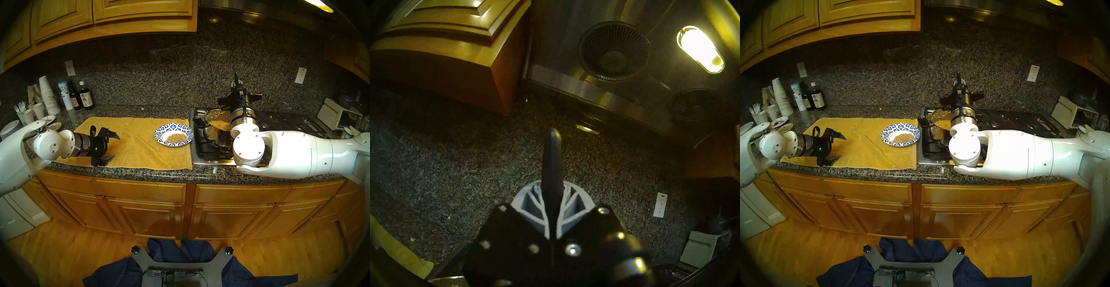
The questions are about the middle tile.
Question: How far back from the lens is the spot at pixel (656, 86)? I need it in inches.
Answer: Roughly 16.9 in.

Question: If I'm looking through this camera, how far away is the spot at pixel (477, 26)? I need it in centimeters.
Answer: Somewhere near 24.4 cm.

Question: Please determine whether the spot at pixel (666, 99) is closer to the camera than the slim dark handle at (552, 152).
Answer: No.

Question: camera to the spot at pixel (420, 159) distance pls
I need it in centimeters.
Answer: The camera is 44.2 cm from the spot at pixel (420, 159).

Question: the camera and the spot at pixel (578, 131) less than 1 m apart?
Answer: Yes.

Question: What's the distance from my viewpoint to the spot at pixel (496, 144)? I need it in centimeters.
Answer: I'd estimate 50.3 cm.

